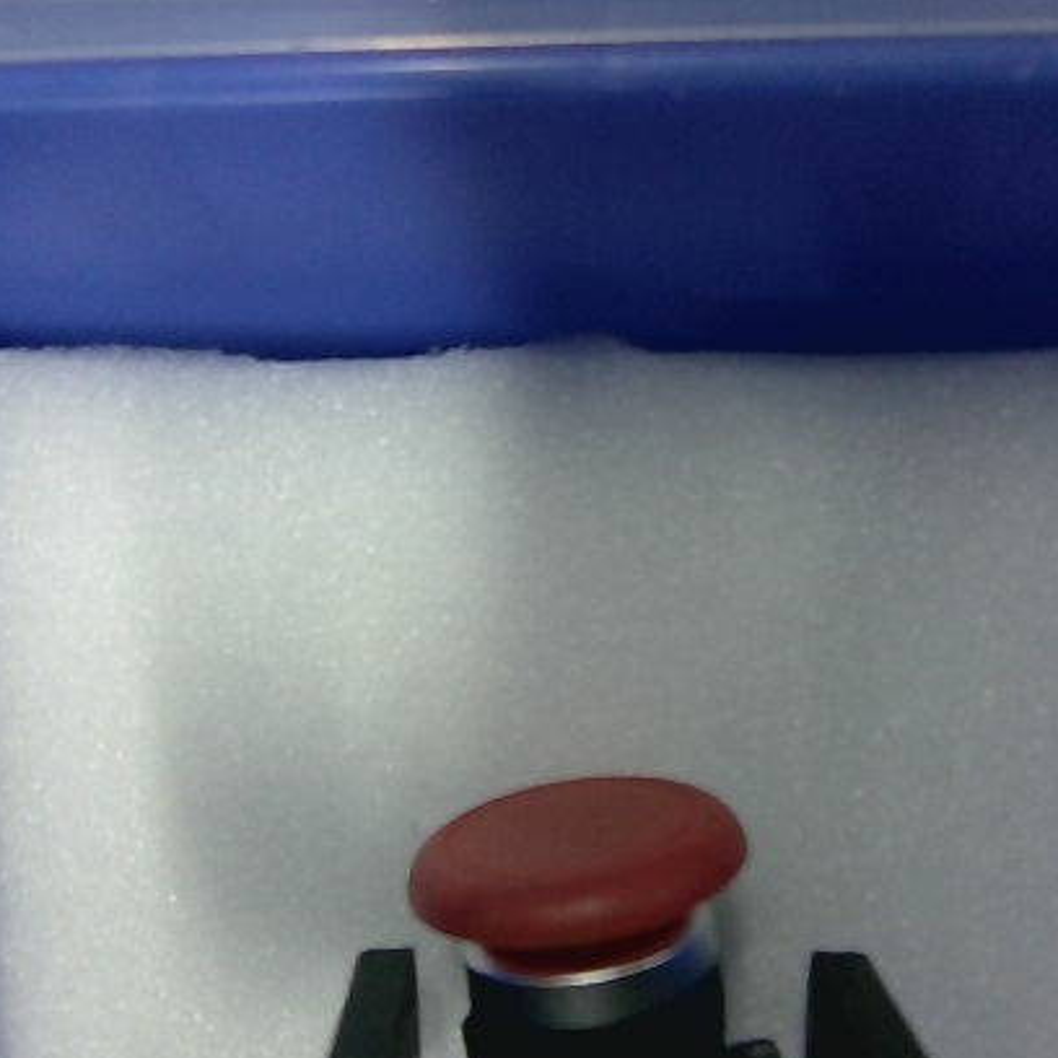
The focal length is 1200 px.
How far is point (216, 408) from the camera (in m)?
0.153
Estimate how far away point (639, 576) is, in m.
0.154
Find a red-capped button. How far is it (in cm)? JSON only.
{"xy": [584, 875], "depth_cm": 12.7}
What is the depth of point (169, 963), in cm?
16.0
